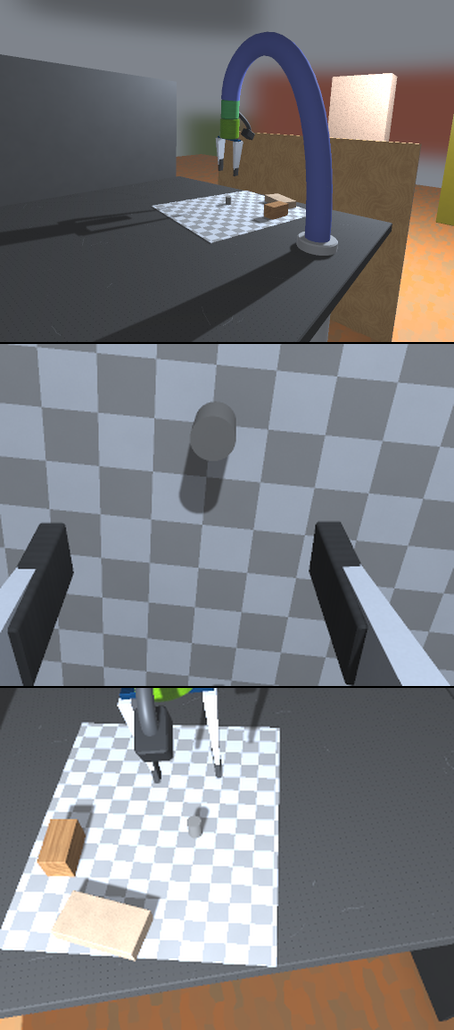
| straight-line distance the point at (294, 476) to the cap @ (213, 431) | 0.055 metres |
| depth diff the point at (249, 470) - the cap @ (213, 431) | 0.035 metres |
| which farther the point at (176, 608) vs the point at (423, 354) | the point at (176, 608) |
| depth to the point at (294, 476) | 0.237 metres |
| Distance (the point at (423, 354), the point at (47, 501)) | 0.192 metres |
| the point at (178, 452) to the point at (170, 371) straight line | 0.038 metres |
